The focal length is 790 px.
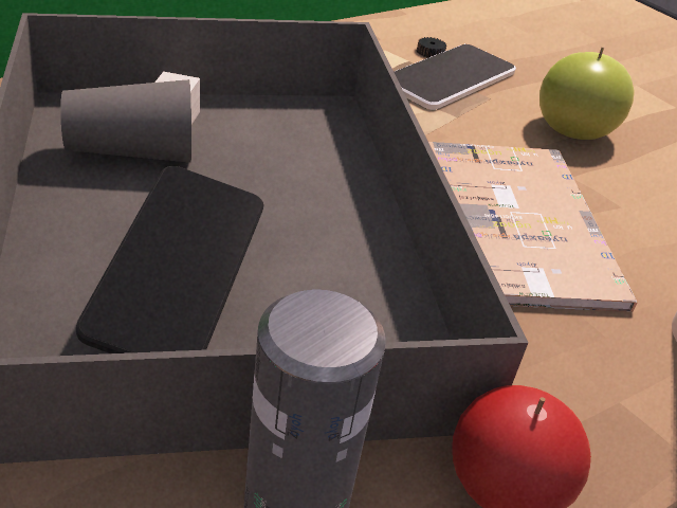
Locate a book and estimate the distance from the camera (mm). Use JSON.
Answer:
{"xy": [534, 228], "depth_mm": 613}

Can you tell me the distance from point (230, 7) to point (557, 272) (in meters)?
0.69

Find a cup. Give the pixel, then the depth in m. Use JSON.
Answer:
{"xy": [129, 121], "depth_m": 0.589}

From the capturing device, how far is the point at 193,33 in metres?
0.69

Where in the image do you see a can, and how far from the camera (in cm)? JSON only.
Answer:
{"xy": [311, 399], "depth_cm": 31.3}

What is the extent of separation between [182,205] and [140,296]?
0.08 m

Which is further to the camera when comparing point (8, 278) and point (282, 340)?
point (8, 278)

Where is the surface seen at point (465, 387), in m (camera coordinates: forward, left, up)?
(0.434, -0.069, -0.073)

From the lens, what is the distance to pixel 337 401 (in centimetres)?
31.6

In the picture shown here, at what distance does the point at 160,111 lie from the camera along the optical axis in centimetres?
59.1

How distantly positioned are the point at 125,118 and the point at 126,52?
12.8 centimetres

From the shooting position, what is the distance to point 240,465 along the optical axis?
0.43 meters

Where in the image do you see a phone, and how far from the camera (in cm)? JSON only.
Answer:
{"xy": [172, 267], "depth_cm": 47.6}

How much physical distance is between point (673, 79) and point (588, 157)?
0.743ft

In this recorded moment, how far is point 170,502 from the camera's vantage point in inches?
15.87

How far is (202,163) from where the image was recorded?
64.0 cm

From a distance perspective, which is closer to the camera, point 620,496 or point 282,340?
point 282,340

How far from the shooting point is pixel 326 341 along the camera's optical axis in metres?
0.32

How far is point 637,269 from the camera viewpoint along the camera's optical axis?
60.5 centimetres

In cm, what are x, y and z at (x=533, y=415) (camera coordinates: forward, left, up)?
(39.5, -9.6, -7.9)
